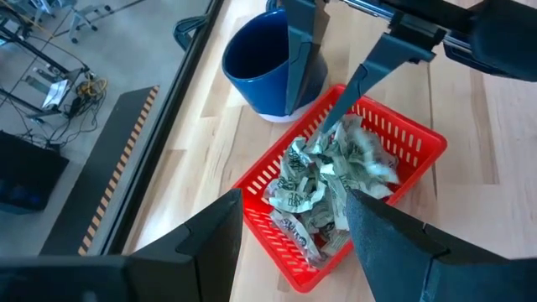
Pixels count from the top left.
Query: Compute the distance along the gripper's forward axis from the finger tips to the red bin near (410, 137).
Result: Roughly 11.2 cm.
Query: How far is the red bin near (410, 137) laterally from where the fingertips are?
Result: 10.1 cm to the right, approximately.
